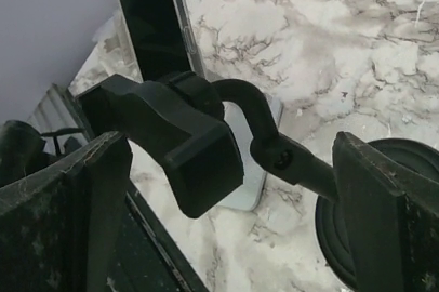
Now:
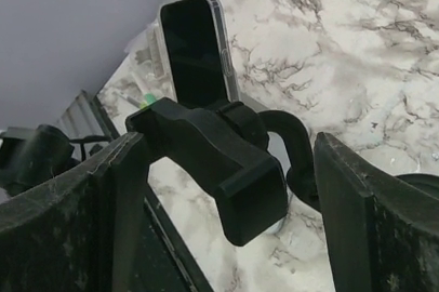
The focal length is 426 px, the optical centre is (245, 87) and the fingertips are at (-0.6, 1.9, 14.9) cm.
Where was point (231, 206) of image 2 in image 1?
[181, 176]
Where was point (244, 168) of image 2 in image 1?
[193, 136]
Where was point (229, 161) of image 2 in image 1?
[178, 131]
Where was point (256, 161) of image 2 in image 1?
[206, 129]
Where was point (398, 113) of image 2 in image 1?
[367, 80]
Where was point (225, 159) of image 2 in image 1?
[174, 129]
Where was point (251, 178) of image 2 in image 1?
[200, 147]
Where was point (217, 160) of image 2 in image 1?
[167, 131]
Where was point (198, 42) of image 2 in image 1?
[160, 22]
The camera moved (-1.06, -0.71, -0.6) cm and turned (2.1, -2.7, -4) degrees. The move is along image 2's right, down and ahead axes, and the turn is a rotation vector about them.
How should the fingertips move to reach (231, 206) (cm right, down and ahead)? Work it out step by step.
Same point in image 1: (181, 176)
Lens distortion: small
Without the rotation = (181, 176) rotated by (-2.1, 2.7, 4) degrees = (194, 188)
Shift in x = 194 - 231 = -37 px
Pixels from centre = 194 - 245 = -51 px
Depth = (focal length × move right - pixels from centre × move ahead) / shift = (426 × (-1.06) - (-51) × (-0.6)) / (-37) = (-451.56 - 30.6) / (-37) = -482.16 / (-37) = 13.0 cm
Right of the camera = (x - centre x) × depth / focal length = (231 - 245) × 13.0 / 426 = -0.4 cm
Down from the camera = (y - centre y) × depth / focal length = (206 - 87) × 13.0 / 426 = 3.6 cm
Offset = (right, down, depth) - fingertips = (-0.4, 3.6, 13.0) - (-0.6, 1.9, 14.9) = (0.2, 1.7, -1.9) cm
Between the fingers? yes
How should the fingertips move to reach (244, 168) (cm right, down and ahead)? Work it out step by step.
Same point in image 1: (193, 136)
Lens distortion: small
Without the rotation = (193, 136) rotated by (-2.1, 2.7, 4) degrees = (209, 149)
Shift in x = 209 - 244 = -35 px
Pixels from centre = 209 - 245 = -36 px
Depth = (focal length × move right - pixels from centre × move ahead) / shift = (426 × (-1.06) - (-36) × (-0.6)) / (-35) = (-451.56 - 21.6) / (-35) = -473.16 / (-35) = 13.5 cm
Right of the camera = (x - centre x) × depth / focal length = (244 - 245) × 13.5 / 426 = 0.0 cm
Down from the camera = (y - centre y) × depth / focal length = (168 - 87) × 13.5 / 426 = 2.6 cm
Offset = (right, down, depth) - fingertips = (0.0, 2.6, 13.5) - (-0.6, 1.9, 14.9) = (0.6, 0.7, -1.4) cm
Between the fingers? yes
